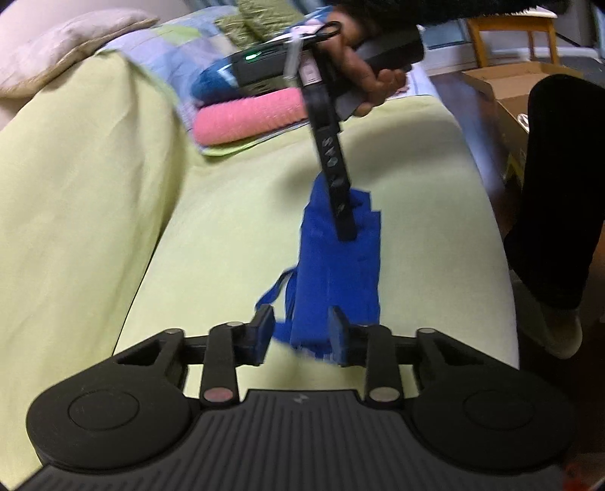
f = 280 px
1. Check the photo: how much farther is pixel (226,331) than pixel (207,382)?
34mm
2. What depth does the camera see pixel (515,67) at?
563mm
3. how far apart pixel (510,59) and pixel (78,344)
2267mm
4. I'd like to know which is nearer the camera: pixel (78,344) or pixel (510,59).
Pixel (78,344)
5. Find the depth of pixel (436,352).
81mm
